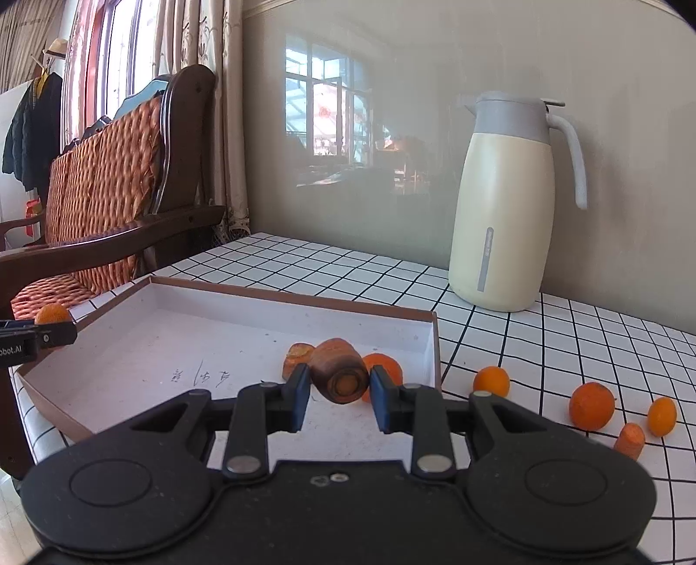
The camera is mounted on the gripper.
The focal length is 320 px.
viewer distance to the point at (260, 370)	27.6 centimeters
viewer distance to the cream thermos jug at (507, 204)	32.8 centimeters
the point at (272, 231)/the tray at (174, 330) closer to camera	the tray at (174, 330)
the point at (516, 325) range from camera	35.1 centimeters
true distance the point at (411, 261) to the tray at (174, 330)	41.3 centimeters
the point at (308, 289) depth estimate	43.5 centimeters
